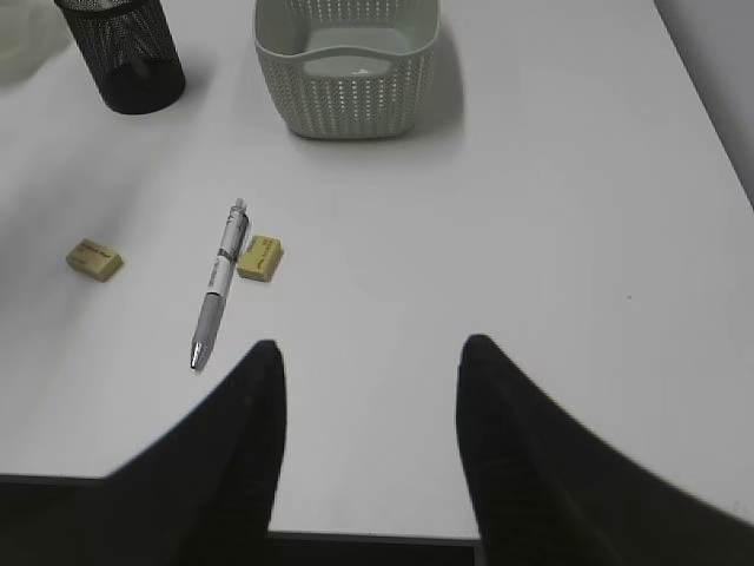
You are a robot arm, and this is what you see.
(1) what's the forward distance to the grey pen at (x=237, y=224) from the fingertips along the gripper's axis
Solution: ~30.5 cm
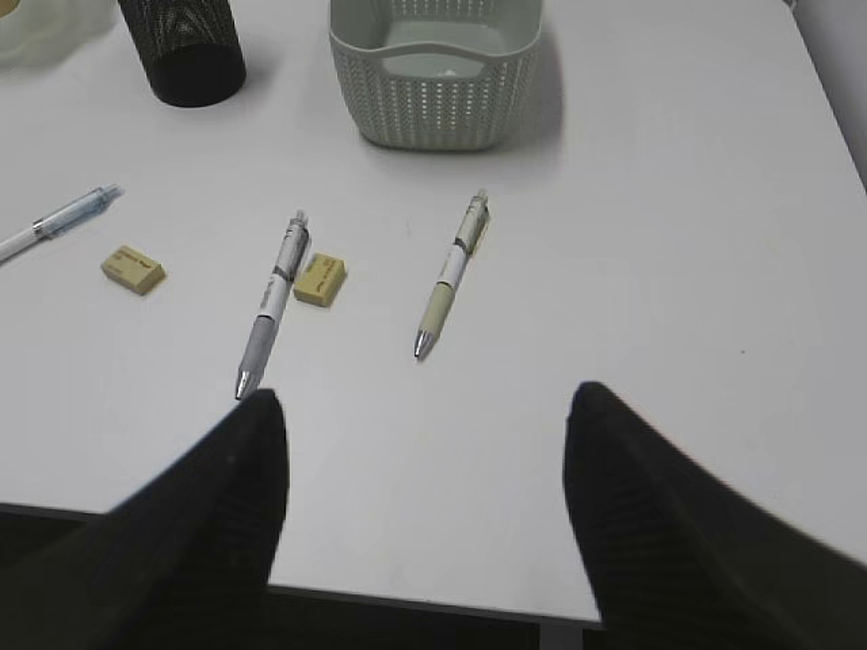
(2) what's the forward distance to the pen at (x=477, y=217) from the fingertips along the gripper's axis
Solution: ~33.2 cm
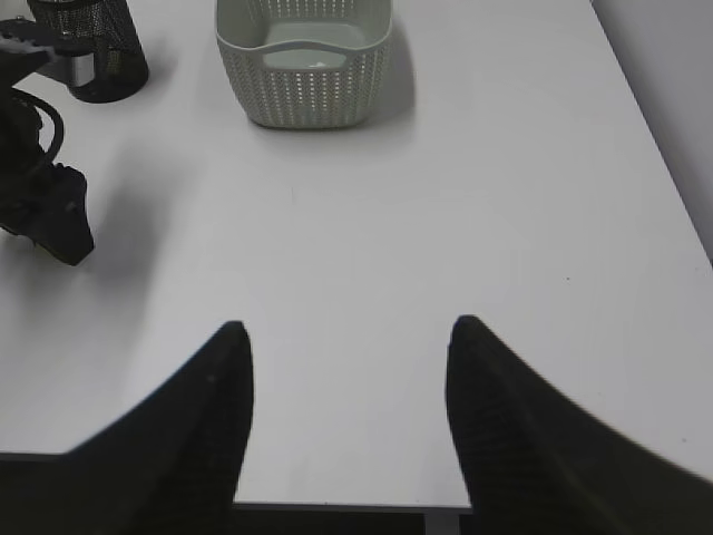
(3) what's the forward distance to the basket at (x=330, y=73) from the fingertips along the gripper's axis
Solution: ~35.1 cm
